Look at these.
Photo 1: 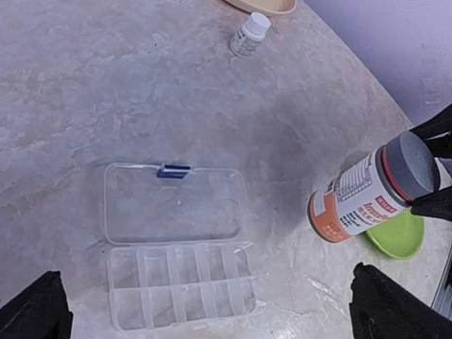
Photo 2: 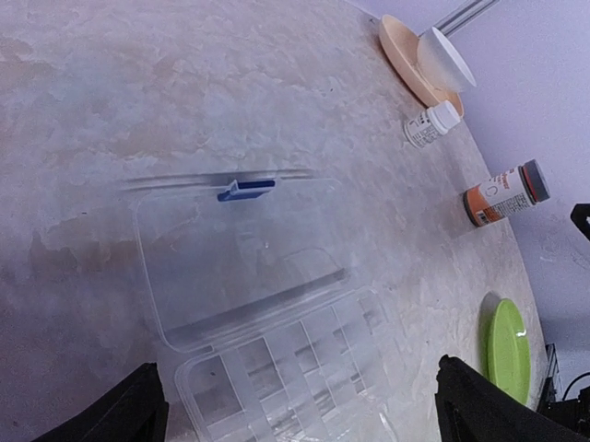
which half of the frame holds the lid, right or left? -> Right
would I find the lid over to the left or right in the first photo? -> Left
